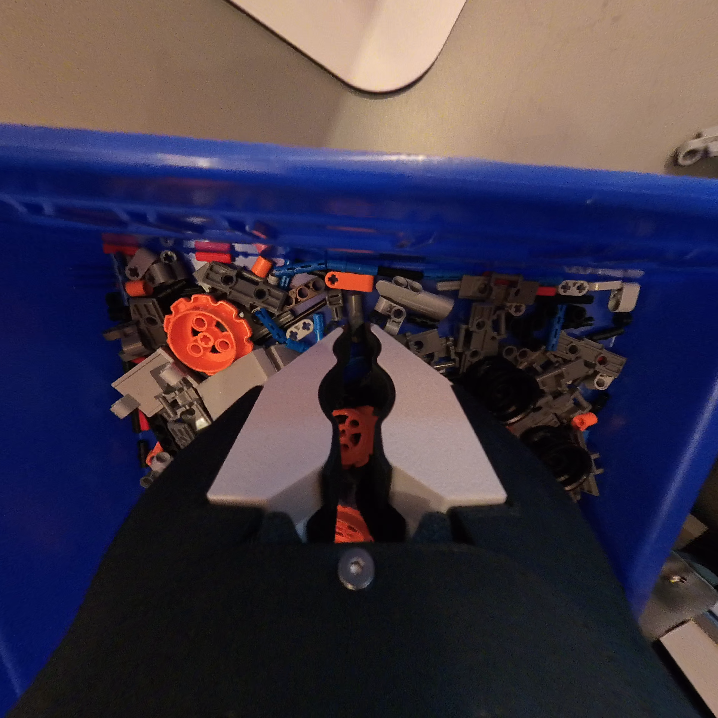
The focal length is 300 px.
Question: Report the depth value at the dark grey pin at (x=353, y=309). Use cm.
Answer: about 14.8 cm

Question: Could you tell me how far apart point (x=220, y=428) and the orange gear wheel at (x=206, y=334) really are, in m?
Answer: about 0.071 m

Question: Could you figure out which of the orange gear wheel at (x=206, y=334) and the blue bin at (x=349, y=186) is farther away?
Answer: the orange gear wheel

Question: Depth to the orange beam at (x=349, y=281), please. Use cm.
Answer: about 14.1 cm

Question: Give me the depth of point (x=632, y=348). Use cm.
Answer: about 15.7 cm

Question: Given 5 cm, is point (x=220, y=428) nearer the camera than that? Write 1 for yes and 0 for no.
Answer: 0

